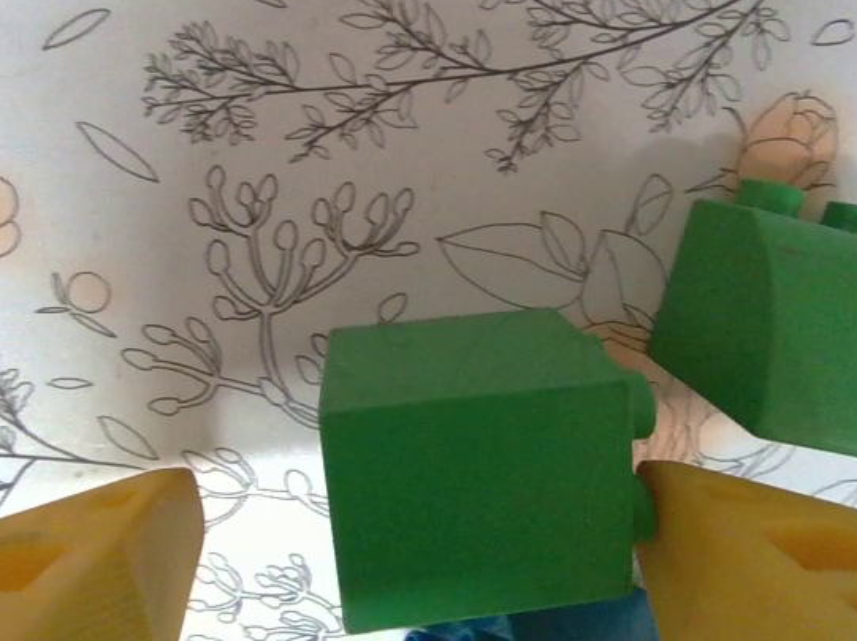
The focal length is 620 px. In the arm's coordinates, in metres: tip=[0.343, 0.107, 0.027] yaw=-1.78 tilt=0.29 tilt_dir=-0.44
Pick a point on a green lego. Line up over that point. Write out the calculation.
Green lego: at (488, 497)
Where the gripper would land: (417, 496)
Gap right in the image ≈ 0.008 m
Gap up in the image ≈ 0.008 m
Image right, in the arm's axes = (cos(yaw), sin(yaw)) = (cos(-1.78), sin(-1.78)) = (-0.208, -0.978)
Image up, in the arm's axes = (-sin(yaw), cos(yaw)) = (0.978, -0.208)
Move = gap right × image right + gap up × image up = 0.008 × (-0.208, -0.978) + 0.008 × (0.978, -0.208) = (0.006, -0.009) m
Goal = tip + move = (0.343, 0.107) + (0.006, -0.009) = (0.349, 0.098) m
Length of the move = √(0.006² + (-0.009)²) = 0.011 m
Already lined up (within 0.02 m)? 0.011 < 0.02, so yes
